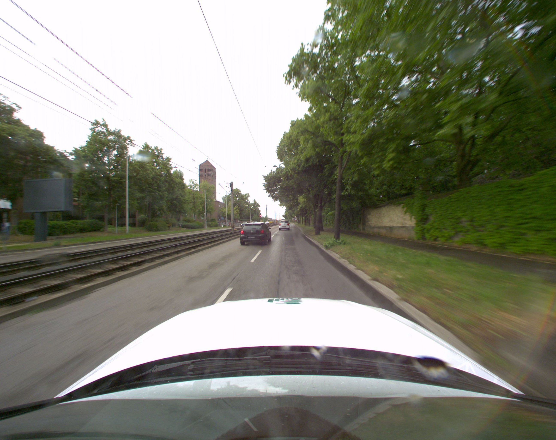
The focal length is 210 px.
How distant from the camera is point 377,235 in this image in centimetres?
1628

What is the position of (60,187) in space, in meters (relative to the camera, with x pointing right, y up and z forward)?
(-18.54, 2.56, 17.39)

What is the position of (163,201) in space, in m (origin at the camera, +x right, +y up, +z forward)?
(-20.79, 3.00, 36.44)

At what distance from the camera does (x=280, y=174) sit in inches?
726

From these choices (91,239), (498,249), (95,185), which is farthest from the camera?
(95,185)

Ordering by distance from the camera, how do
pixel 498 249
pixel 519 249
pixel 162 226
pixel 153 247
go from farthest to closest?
pixel 162 226 → pixel 153 247 → pixel 498 249 → pixel 519 249

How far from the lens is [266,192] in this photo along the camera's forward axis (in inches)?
882

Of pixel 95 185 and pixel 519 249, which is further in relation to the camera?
pixel 95 185

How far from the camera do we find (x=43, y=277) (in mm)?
5889

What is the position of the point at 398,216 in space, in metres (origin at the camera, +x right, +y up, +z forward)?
(8.05, 0.13, 14.33)

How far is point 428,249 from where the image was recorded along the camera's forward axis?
348 inches

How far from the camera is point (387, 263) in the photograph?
5.92 meters

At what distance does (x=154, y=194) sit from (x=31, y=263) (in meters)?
29.4

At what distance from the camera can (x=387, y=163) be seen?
25.7ft

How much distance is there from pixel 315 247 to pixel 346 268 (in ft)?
15.9

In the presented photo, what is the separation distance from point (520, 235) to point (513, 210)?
2.67 ft

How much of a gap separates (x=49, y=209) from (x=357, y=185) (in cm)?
2561

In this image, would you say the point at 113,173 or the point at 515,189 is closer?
the point at 515,189

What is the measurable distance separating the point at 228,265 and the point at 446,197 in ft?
33.8

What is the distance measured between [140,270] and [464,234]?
12.4 meters

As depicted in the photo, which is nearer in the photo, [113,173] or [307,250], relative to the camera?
[307,250]

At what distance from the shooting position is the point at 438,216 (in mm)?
10401

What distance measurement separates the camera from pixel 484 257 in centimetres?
691
